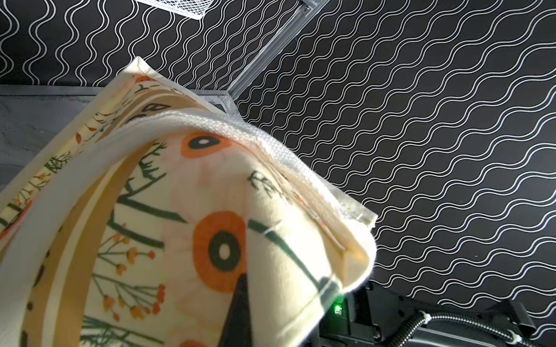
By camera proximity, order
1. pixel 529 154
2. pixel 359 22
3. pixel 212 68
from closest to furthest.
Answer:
pixel 529 154 < pixel 359 22 < pixel 212 68

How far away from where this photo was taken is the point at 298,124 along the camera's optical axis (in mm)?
837

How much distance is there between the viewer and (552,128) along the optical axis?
1.770 ft

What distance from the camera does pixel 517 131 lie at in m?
0.566

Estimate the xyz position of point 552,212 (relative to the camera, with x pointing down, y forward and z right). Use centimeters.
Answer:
(7.2, 57.2, 56.8)

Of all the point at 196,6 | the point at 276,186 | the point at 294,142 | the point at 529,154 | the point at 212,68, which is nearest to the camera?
the point at 276,186

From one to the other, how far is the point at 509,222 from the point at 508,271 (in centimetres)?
11.1

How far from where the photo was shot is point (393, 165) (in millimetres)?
710

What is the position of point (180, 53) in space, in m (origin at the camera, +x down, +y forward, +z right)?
(-0.293, 0.616, -0.256)

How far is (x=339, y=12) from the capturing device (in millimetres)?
698

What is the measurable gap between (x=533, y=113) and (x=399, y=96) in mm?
253

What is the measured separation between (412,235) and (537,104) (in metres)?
0.381

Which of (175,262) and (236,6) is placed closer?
(175,262)

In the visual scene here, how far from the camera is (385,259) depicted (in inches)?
30.77

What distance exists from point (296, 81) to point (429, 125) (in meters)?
0.395

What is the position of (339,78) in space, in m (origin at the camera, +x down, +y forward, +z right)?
(-0.265, 0.736, 0.178)

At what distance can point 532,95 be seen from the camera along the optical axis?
542mm

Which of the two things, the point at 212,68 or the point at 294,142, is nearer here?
the point at 212,68

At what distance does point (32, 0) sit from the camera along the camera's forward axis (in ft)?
1.109

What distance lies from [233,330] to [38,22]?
0.556 metres

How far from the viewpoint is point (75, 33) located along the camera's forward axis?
418 mm

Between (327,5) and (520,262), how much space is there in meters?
0.760
